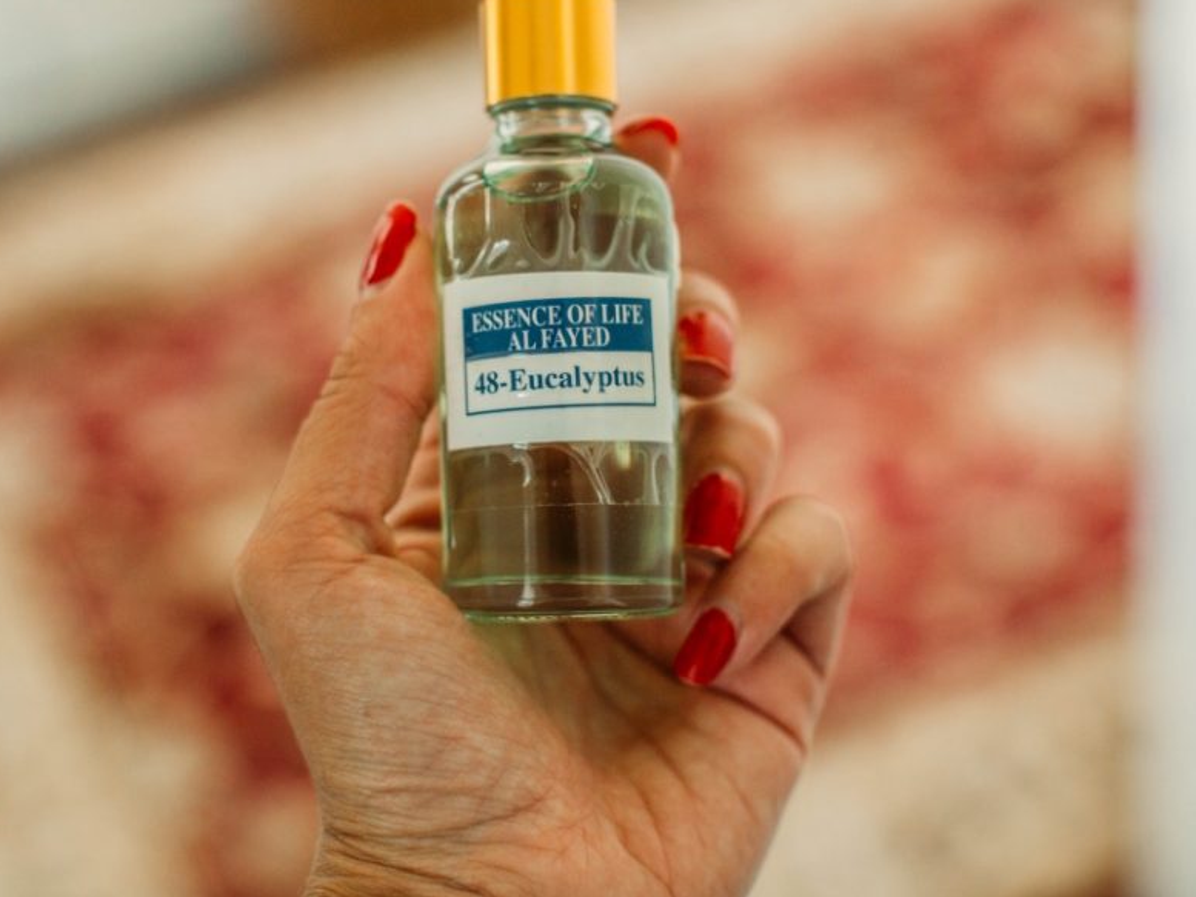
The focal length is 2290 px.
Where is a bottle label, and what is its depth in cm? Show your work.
Position in the image: (557, 359)
Edge pixels: (445, 360), (668, 357)
Size in pixels = sqrt((668 - 445)^2 + (360 - 357)^2) = 223 px
Physical size: about 3.4 cm
Distance from the camera = focal length * physical size / size in pixels = 2290 * 3.4 / 223 = 34.9 cm
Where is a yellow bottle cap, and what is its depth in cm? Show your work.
Position in the image: (548, 42)
Edge pixels: (484, 42), (613, 42)
Size in pixels = 613 - 484 = 129 px
Physical size: about 2.0 cm
Distance from the camera = focal length * physical size / size in pixels = 2290 * 2.0 / 129 = 35.5 cm
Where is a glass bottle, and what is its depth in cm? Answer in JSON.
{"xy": [557, 334], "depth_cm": 34.5}
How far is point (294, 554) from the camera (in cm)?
35.6
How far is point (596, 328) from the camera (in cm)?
34.6
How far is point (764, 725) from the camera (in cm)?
38.6
